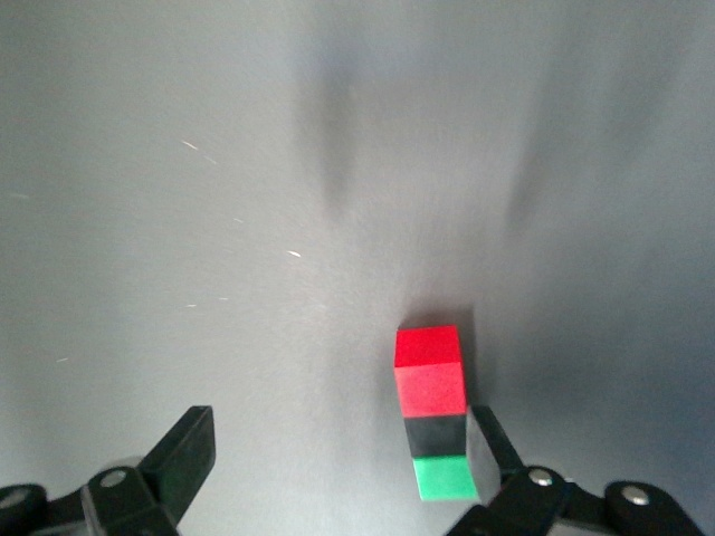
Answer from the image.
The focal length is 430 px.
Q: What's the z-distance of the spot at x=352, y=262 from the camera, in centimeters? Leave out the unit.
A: 24.4
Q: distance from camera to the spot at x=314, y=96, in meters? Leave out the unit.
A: 0.208
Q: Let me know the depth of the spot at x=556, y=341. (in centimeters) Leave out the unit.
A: 25.4
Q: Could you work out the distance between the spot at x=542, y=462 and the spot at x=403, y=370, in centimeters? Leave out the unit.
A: 15.3
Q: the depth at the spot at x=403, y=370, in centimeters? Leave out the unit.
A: 22.0
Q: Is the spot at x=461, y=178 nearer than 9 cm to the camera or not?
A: no
